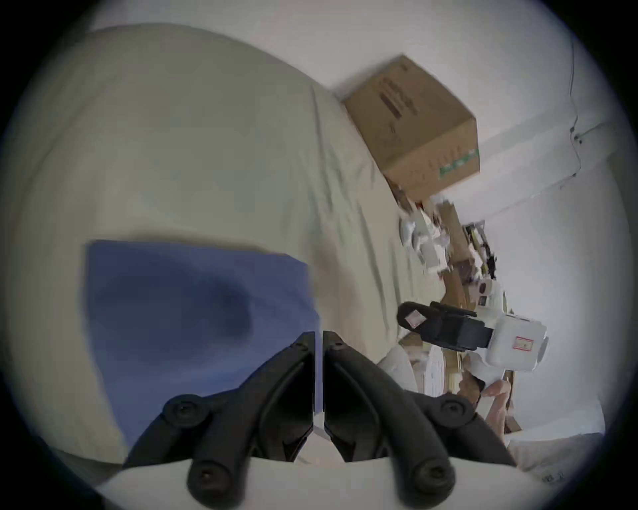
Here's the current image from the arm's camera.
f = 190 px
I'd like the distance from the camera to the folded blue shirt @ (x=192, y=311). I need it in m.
0.136 metres

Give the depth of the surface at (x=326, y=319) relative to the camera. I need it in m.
0.254 metres

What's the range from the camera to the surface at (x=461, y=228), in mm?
1477 millimetres

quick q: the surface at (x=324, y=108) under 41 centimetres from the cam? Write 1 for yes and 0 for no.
0

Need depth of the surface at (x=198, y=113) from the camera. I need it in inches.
7.9 inches

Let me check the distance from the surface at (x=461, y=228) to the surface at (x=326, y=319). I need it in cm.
186.4 centimetres

